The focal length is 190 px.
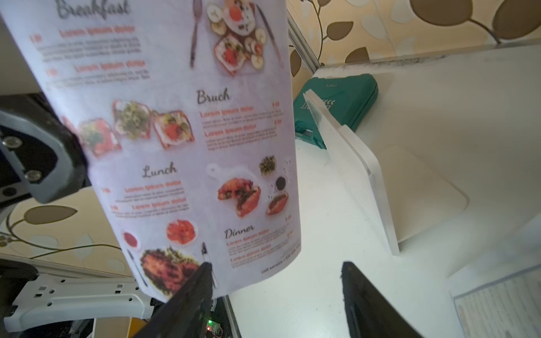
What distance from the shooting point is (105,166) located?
0.100 meters

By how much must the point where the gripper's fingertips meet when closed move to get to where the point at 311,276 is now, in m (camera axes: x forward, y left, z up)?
(0.264, -0.069, -0.146)

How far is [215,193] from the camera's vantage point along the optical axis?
124 mm

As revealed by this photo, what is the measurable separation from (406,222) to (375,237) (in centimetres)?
5.2

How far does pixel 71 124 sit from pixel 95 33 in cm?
4.1

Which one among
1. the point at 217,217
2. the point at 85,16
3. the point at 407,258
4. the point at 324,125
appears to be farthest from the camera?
the point at 407,258

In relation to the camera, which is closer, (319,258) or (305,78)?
(319,258)

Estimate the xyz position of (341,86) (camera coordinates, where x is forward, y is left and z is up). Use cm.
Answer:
(48.6, -17.0, 18.9)

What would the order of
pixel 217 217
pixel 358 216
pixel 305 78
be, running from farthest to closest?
pixel 305 78 → pixel 358 216 → pixel 217 217

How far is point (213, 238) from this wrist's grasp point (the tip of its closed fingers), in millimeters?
59

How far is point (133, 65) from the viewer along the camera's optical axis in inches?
3.43

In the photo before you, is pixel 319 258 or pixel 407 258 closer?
pixel 407 258

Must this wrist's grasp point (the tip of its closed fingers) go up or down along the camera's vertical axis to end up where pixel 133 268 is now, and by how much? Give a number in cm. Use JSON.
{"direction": "down", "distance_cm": 1.8}

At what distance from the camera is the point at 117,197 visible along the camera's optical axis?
10.7 centimetres

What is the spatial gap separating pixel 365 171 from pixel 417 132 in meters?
0.282

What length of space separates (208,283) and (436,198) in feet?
1.136

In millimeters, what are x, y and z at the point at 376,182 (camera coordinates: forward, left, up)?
(170, -91, -14)

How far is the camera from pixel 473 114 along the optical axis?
31.5 centimetres

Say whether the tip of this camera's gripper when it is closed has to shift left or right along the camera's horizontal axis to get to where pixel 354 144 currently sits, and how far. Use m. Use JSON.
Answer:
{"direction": "right", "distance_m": 0.071}

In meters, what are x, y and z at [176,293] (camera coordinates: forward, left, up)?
(0.074, 0.039, -0.047)

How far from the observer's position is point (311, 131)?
49.5cm

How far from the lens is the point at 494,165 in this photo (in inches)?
10.50

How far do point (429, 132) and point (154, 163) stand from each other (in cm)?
42.9

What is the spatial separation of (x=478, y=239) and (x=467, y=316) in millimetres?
88

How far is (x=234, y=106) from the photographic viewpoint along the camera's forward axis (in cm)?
10.8

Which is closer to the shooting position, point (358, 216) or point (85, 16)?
point (85, 16)

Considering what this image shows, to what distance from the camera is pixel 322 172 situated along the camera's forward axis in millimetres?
463
